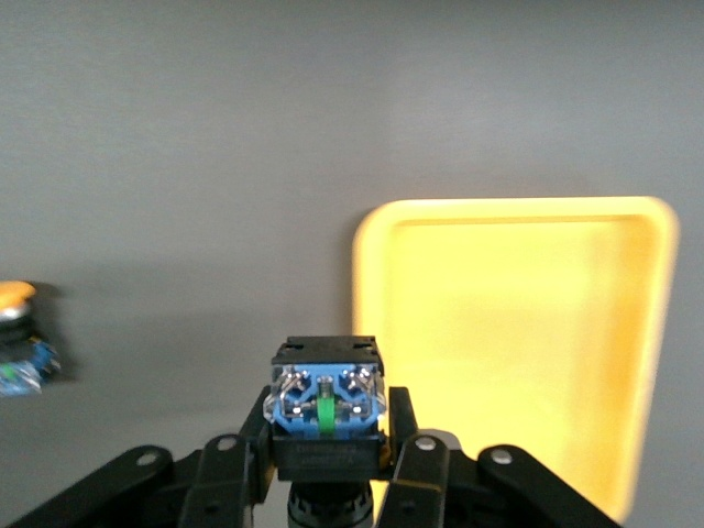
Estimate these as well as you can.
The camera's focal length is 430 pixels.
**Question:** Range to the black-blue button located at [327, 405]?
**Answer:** 5.1 inches

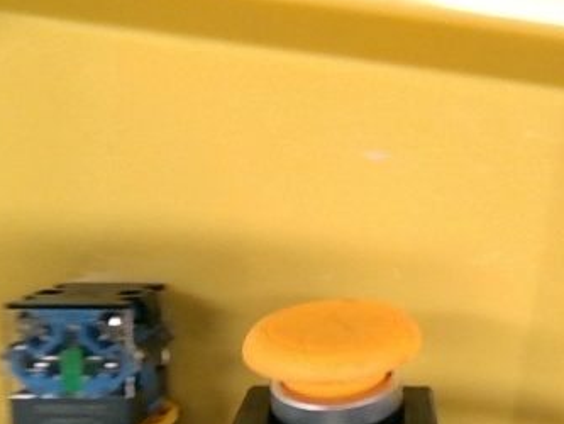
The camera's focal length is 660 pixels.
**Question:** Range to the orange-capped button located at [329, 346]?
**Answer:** 5.3 inches

